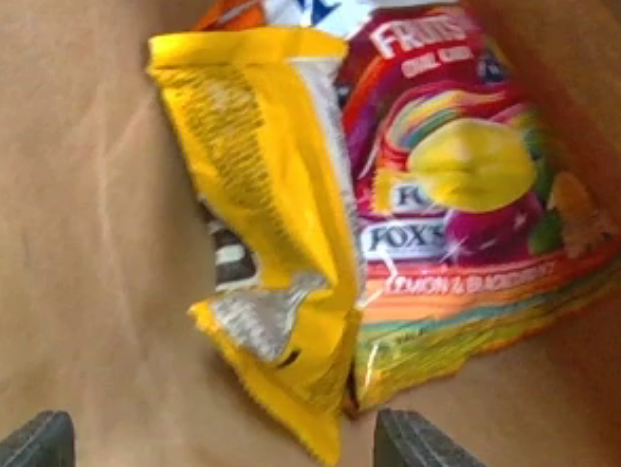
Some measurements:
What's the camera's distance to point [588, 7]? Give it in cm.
32.1cm

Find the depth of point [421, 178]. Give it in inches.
10.0in

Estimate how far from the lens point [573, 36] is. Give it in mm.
327mm

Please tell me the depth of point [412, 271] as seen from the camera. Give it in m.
0.249m

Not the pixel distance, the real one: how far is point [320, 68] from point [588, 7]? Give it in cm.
12.6cm

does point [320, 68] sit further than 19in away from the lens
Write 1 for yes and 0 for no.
0

